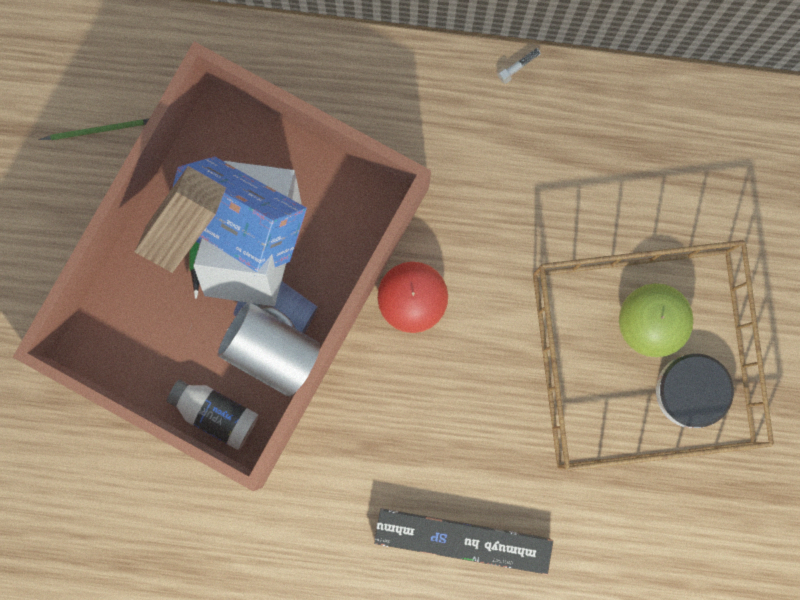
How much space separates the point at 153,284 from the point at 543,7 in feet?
2.794

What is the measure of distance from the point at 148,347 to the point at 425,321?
32.7 centimetres

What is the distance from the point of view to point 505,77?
1.825 metres

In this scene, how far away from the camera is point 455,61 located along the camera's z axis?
1.842 meters

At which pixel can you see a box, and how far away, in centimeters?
(249,217), 165.9 centimeters

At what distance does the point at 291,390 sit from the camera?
1683mm

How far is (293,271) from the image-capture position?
1.817 m

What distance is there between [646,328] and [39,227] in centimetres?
71.3

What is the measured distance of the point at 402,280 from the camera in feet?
5.733

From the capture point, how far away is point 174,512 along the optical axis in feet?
5.888

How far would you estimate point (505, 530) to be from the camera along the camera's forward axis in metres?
1.786

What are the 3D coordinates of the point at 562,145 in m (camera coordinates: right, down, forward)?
(0.192, -0.182, 1.834)

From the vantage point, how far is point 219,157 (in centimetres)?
182.8

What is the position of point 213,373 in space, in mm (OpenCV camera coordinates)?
(-217, 85, 1806)

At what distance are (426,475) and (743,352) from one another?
0.395 m

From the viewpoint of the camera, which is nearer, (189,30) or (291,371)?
(291,371)

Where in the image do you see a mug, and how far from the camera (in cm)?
(269, 347), 166.1 cm

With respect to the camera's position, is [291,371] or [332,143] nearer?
[291,371]
